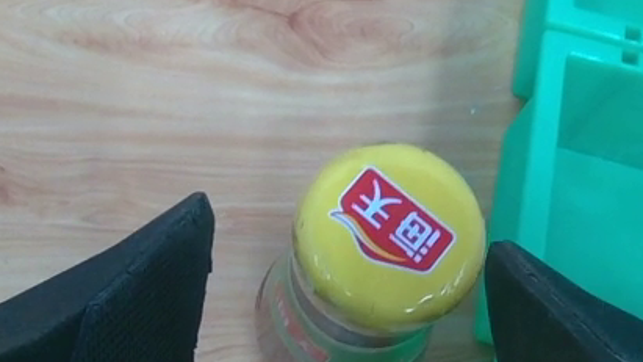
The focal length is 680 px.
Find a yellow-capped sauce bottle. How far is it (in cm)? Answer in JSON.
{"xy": [377, 271], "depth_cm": 11.0}
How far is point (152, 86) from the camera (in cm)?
32.2
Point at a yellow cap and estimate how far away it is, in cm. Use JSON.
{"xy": [390, 224], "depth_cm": 11.2}
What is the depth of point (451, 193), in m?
0.116
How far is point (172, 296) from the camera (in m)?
0.115
